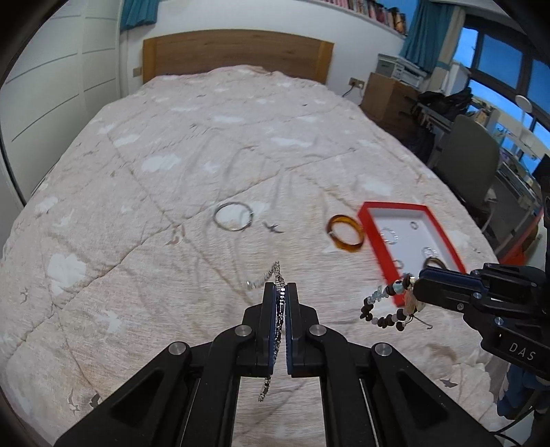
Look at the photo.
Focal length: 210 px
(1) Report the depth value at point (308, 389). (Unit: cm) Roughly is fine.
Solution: 20cm
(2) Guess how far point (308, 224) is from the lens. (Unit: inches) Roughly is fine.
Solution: 14in
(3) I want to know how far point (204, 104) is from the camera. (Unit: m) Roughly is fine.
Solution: 0.77m
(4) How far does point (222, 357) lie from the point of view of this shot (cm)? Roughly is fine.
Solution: 6cm
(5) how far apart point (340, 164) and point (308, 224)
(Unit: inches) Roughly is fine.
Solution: 11in
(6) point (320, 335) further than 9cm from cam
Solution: no
